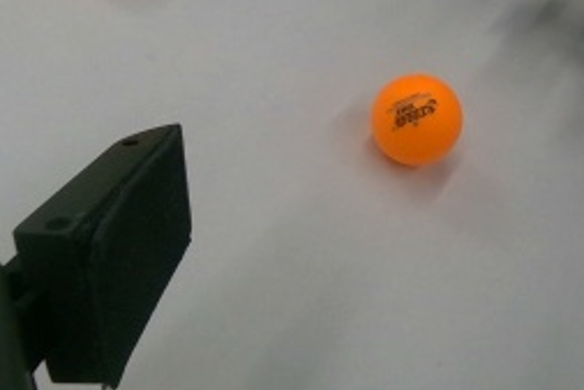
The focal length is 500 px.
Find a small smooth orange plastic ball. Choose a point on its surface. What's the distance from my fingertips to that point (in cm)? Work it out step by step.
Where the fingertips would meet: at (384, 173), depth: about 11.2 cm
Small smooth orange plastic ball: at (416, 116), depth: about 20.3 cm
Forward = object depth - fingertip depth = 20.3 - 11.2 = 9.1 cm
Right of the fingertips: about 2.2 cm
Down from the fingertips: about -1.8 cm
Straight-line distance = sqrt(forward^2 + right^2 + down^2) = sqrt(9.1^2 + 2.2^2 + (-1.8)^2) = 9.5 cm
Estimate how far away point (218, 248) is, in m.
0.185
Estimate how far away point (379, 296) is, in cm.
18.6
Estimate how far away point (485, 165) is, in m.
0.241
